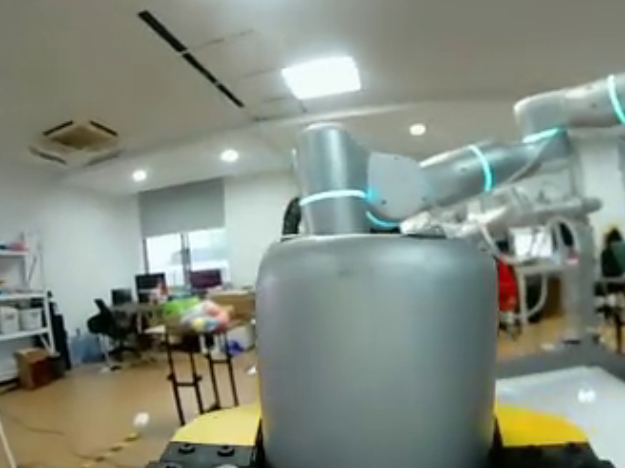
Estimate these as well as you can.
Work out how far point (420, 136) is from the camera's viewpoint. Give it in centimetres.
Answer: 470.5 centimetres
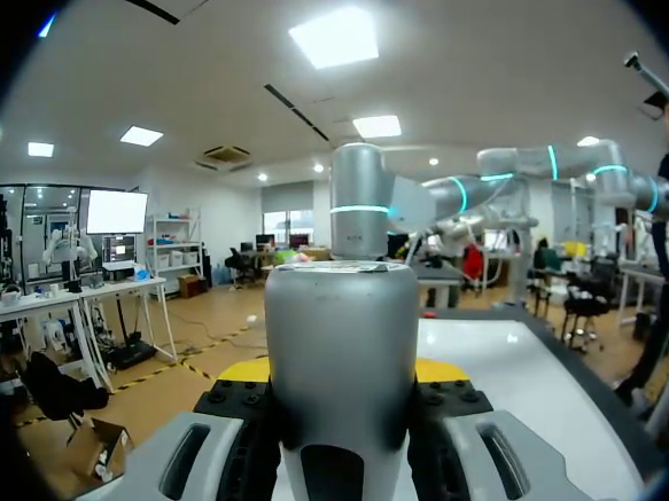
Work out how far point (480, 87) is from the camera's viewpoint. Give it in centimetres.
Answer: 182.4 centimetres
